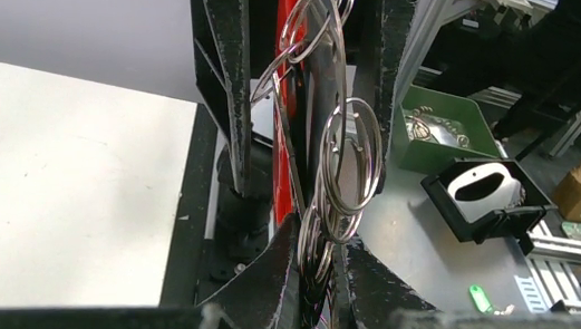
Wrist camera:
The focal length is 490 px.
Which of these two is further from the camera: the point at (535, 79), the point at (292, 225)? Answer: the point at (535, 79)
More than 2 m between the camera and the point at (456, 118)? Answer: no
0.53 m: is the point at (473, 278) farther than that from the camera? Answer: yes
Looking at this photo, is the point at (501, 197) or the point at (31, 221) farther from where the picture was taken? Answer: the point at (501, 197)
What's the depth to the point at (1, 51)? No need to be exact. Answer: 0.80 m
